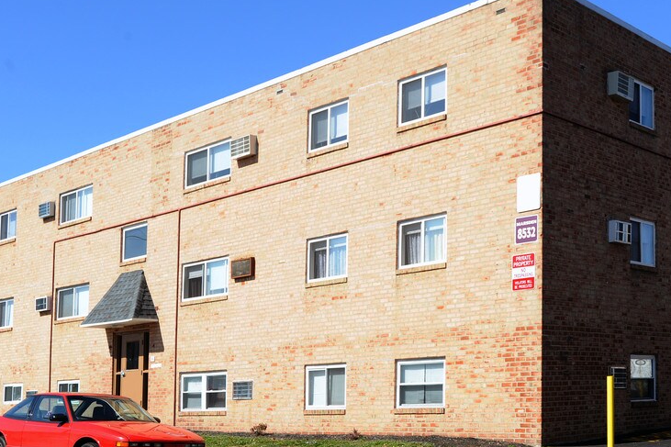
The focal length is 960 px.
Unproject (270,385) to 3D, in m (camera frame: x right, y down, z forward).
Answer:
(-1.48, 3.68, 21.65)

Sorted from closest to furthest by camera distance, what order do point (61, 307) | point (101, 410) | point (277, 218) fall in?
1. point (101, 410)
2. point (277, 218)
3. point (61, 307)

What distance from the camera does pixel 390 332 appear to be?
19.2 metres

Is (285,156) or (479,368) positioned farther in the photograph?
(285,156)

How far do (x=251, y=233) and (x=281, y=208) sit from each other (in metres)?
1.21

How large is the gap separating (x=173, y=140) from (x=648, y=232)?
12.3 m

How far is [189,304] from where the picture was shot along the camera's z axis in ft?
79.4

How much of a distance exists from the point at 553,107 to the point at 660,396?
629 centimetres

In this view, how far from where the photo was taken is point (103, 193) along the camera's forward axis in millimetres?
27436

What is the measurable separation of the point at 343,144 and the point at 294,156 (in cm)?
157

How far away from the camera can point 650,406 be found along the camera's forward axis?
61.6 ft

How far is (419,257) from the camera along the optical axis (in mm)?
19033

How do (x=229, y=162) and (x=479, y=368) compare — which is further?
(x=229, y=162)

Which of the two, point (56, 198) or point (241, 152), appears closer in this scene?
point (241, 152)

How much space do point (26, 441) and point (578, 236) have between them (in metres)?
10.2

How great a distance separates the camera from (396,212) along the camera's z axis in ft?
63.8

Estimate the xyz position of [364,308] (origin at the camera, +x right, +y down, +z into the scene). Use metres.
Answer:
(0.61, 1.76, 19.79)

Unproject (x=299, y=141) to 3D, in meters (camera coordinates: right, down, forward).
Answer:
(-0.81, -1.85, 21.86)

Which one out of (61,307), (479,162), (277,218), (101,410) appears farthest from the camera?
(61,307)

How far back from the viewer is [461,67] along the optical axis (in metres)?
18.7

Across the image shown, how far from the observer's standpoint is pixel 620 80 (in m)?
18.7

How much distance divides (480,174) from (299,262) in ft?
17.0

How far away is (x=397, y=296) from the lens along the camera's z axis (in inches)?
755
